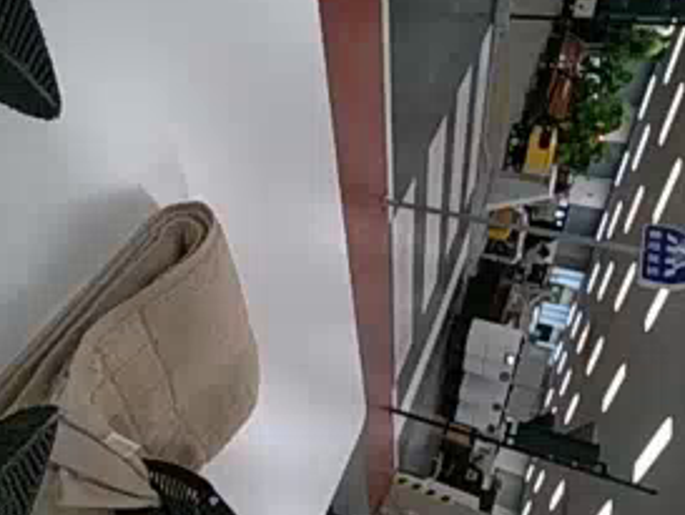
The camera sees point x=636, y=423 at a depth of 674 cm.
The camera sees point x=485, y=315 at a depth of 881 cm.
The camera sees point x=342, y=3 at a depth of 250 cm.
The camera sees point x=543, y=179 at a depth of 772 cm.
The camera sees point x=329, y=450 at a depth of 85 cm.
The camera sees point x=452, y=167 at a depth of 562 cm.
